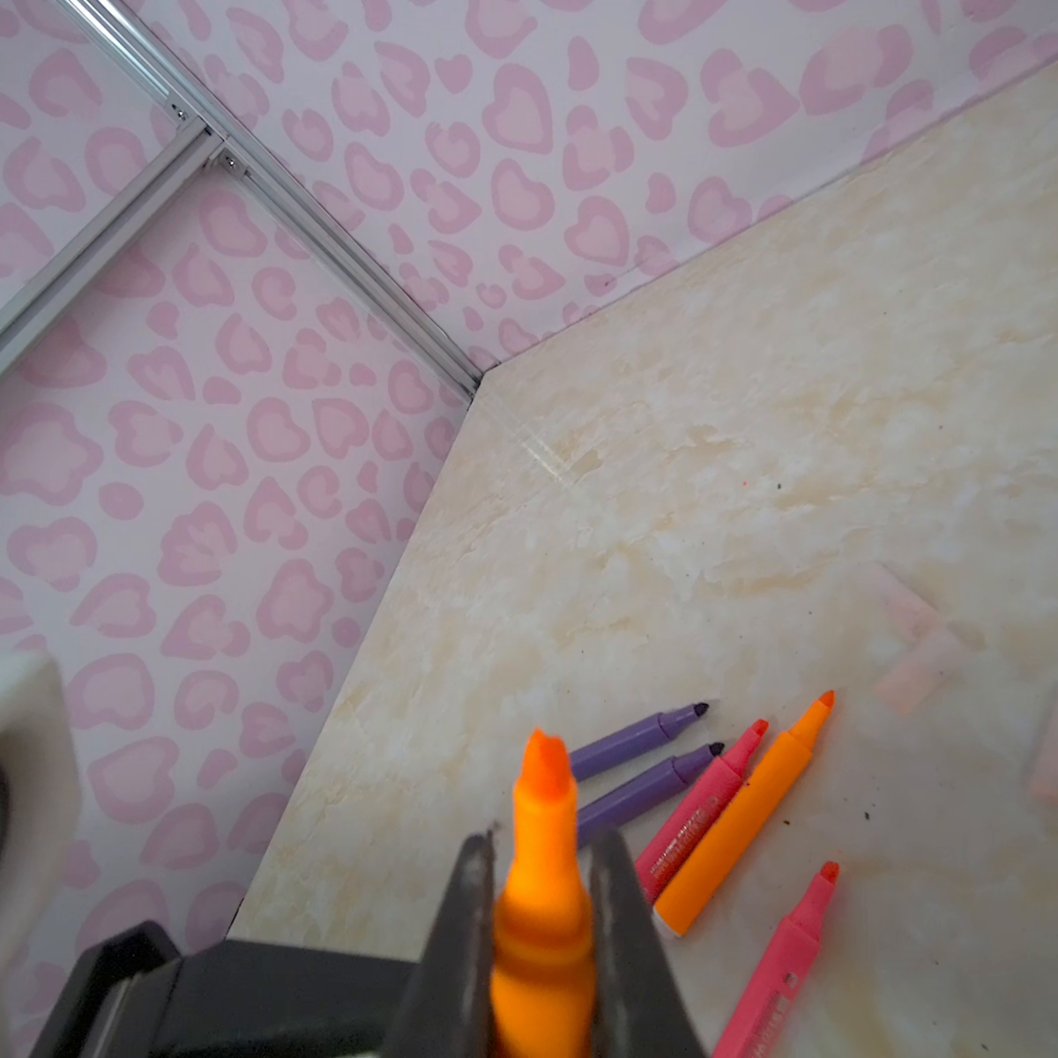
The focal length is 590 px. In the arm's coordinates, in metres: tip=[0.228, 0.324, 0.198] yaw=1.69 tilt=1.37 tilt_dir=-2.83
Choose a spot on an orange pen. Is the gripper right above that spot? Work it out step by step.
Orange pen: at (540, 916)
Going straight down, the gripper lands at: (529, 870)
Gap right in the picture ≈ 0.015 m
Gap up in the picture ≈ -0.012 m
Picture right, in the arm's axes = (cos(yaw), sin(yaw)) = (cos(1.69), sin(1.69)) = (-0.119, 0.993)
Picture up, in the arm's axes = (-sin(yaw), cos(yaw)) = (-0.993, -0.119)
Move = gap right × picture right + gap up × picture up = 0.015 × (-0.119, 0.993) + (-0.012) × (-0.993, -0.119) = (0.010, 0.016) m
Goal = tip + move = (0.228, 0.324) + (0.010, 0.016) = (0.238, 0.340) m
Length of the move = √(0.010² + 0.016²) = 0.019 m
Lined up (within 0.02 m)? 0.019 < 0.02, so yes
